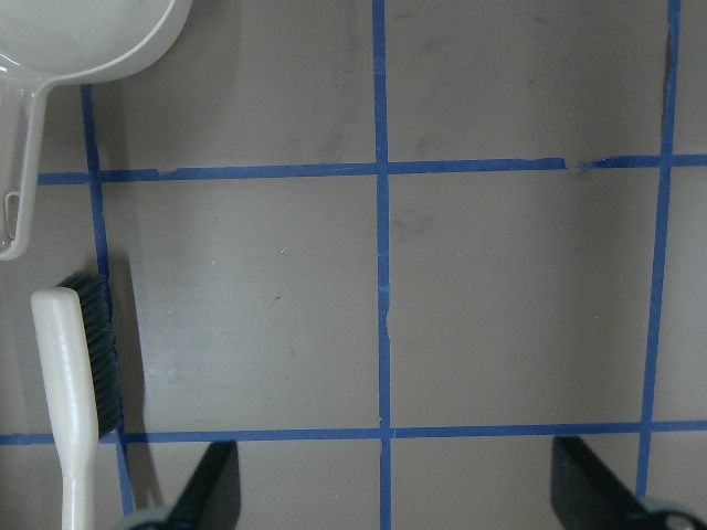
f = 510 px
estimated depth of the spot at pixel (x=141, y=404) (mm): 467
the spot at pixel (x=108, y=268) camera distance (mm): 446
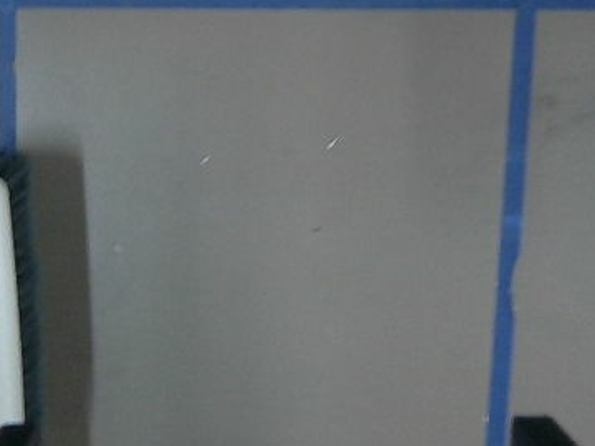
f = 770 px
estimated depth of the spot at pixel (x=283, y=309) (mm): 386
the spot at pixel (x=377, y=331) camera distance (mm): 391
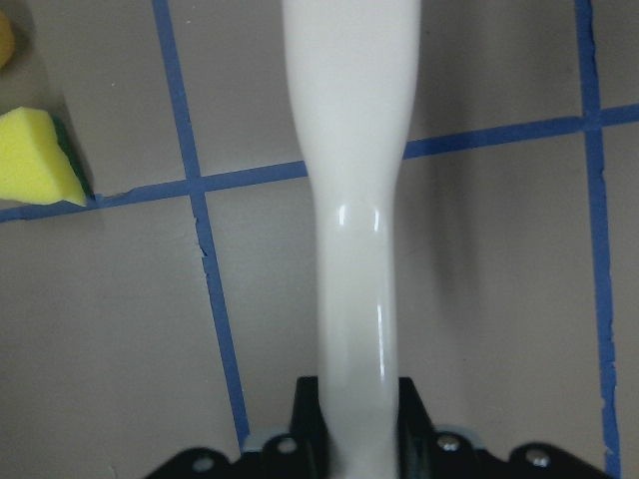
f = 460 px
estimated depth of the spot at pixel (x=370, y=142) (mm): 126
the spot at pixel (x=76, y=315) camera distance (mm): 319
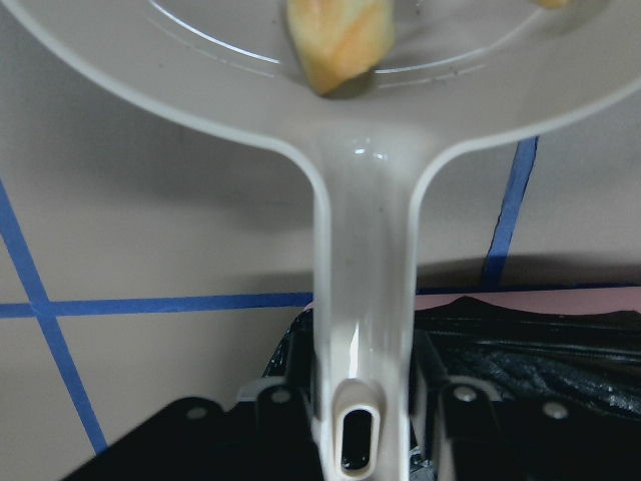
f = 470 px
estimated depth of the spot at pixel (x=72, y=20) (mm): 122
the spot at pixel (x=103, y=195) camera distance (mm): 212
